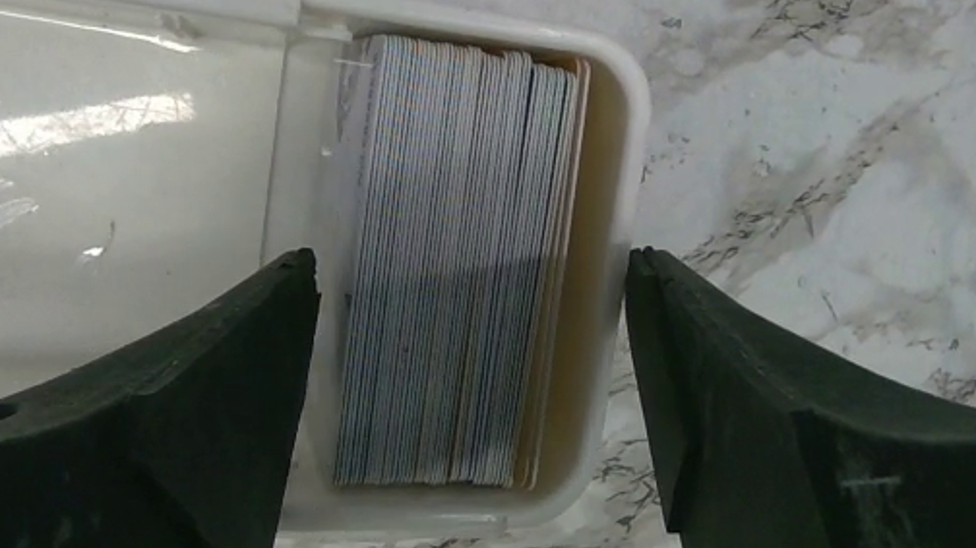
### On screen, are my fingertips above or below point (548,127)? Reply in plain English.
The fingertips appear below point (548,127) in the photo.

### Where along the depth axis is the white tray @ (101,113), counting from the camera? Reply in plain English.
The depth is 0.171 m.

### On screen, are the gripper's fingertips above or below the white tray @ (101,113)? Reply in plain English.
In the picture, the gripper's fingertips are below the white tray @ (101,113).

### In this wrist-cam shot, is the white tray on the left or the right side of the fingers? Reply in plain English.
Looks like left.

